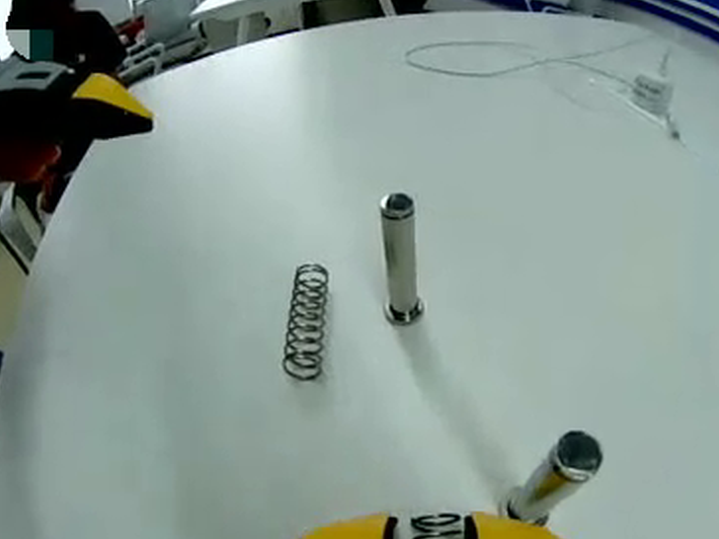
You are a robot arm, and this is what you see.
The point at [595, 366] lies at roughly 14.5 cm from the camera.
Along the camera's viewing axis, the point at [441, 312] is 17.6 cm out.
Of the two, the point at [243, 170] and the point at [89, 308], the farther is the point at [243, 170].
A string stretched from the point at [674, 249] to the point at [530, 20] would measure 67.2 cm.
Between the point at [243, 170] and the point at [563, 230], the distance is 21.6 cm.
